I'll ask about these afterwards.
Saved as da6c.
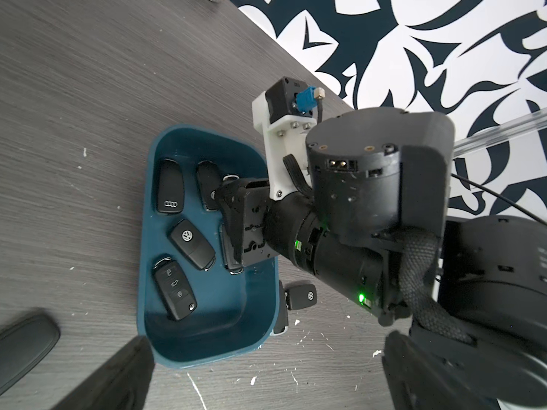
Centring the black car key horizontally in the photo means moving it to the right.
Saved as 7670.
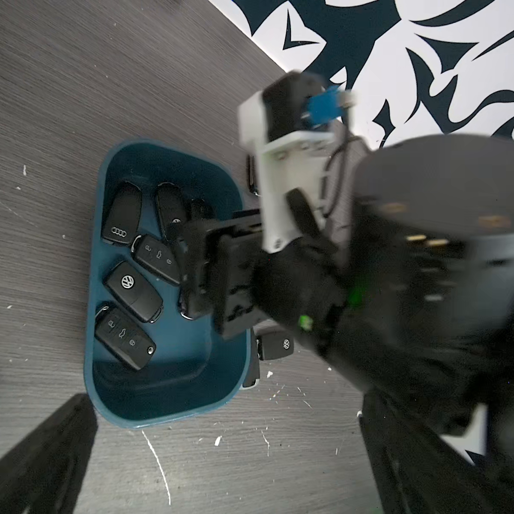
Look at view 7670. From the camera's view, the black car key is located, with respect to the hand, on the left.
